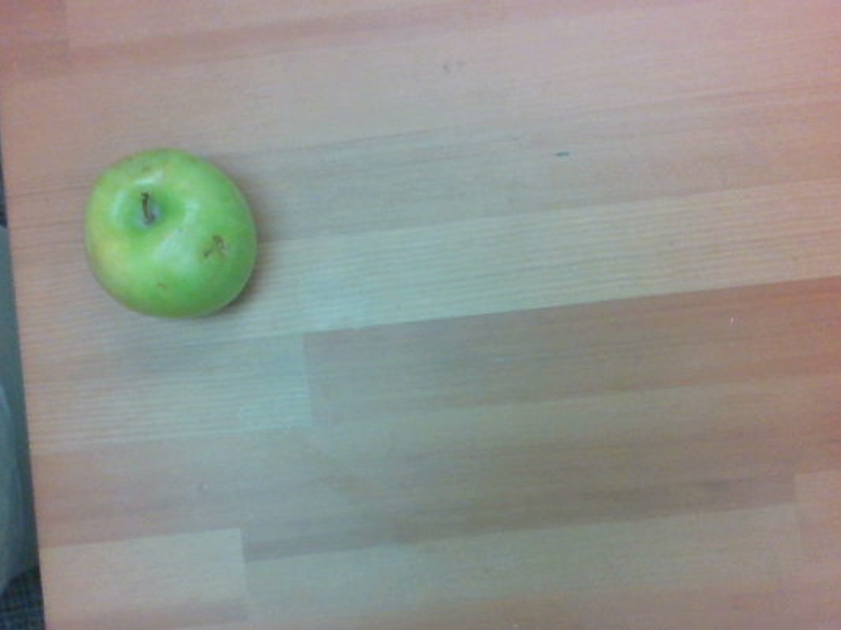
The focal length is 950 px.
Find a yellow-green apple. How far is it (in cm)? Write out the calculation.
Position in the image: (171, 232)
Endpoints: (85, 233), (256, 233)
Size in the image = 256 − 85 = 171 px
True size ≈ 6.6 cm
Distance = focal length × true size / size in the image = 950 × 6.6 / 171 = 36.7 cm
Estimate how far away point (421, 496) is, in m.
0.404
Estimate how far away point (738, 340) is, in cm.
40.3
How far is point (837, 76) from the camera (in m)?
0.405
